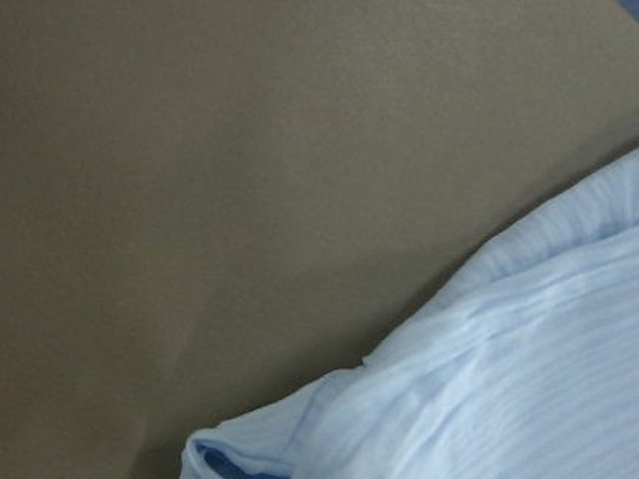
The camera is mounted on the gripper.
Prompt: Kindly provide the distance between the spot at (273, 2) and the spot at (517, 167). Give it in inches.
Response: Around 3.3in, point to point.

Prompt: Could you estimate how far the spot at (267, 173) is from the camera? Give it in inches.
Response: It's 6.6in away.

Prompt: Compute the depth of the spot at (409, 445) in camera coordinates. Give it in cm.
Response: Estimated at 16.9cm.

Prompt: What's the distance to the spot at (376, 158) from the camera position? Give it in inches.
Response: I'd say 7.2in.

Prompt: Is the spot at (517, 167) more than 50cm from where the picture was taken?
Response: No.

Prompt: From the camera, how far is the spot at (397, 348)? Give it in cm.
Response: Somewhere near 17.3cm.

